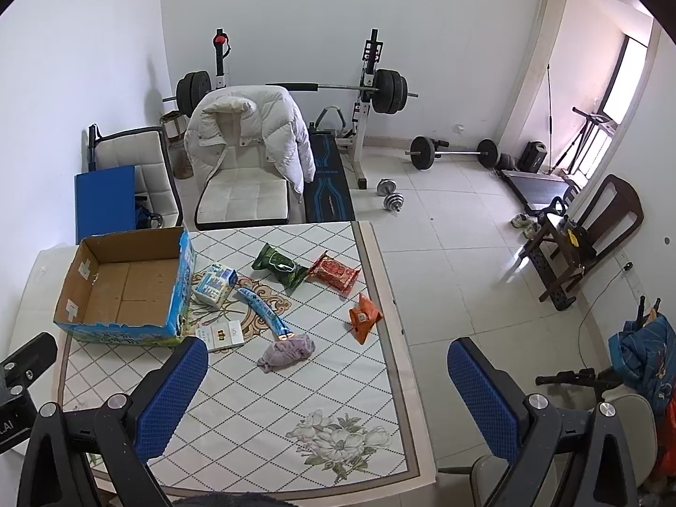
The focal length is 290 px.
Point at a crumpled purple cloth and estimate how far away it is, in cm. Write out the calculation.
Pixel: (287, 352)
Endpoints: (256, 362), (313, 341)
Size in the image = sqrt((313 - 256)^2 + (362 - 341)^2) = 61 px
Physical size: about 12.3 cm
Distance from the camera = focal length * physical size / size in the image = 290 * 12.3 / 61 = 58.5 cm
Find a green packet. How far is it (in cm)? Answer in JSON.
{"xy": [280, 264], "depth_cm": 65.6}
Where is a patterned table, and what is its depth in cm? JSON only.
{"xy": [283, 397], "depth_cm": 51.7}
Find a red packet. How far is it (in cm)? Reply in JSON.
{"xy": [334, 271], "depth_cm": 67.5}
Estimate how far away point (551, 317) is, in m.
1.479
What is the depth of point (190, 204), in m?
1.811
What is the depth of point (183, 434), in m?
0.438
